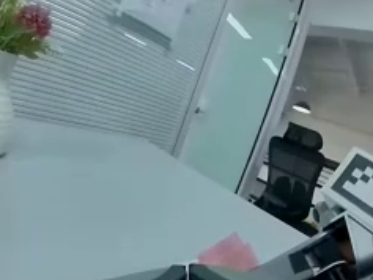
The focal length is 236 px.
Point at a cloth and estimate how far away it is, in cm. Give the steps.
Position in the image: (228, 254)
Edge pixels: (207, 246), (254, 255)
Span in the image = √((254 − 207)² + (255 − 246)²) = 48 px
Real span ≈ 5.3 cm
Depth = focal length × real span ÷ span in the image = 236 × 5.3 ÷ 48 = 26.1 cm
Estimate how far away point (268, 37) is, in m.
1.830
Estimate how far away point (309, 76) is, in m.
4.334
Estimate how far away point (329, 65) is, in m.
3.933
